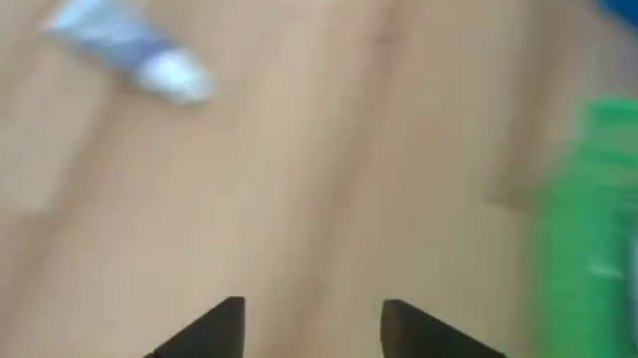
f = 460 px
To grasp the toothpaste tube @ 93,21, the jaws have to slide left.
The forward distance from the fingertips along the approach axis to the toothpaste tube @ 93,21 is 169 mm.
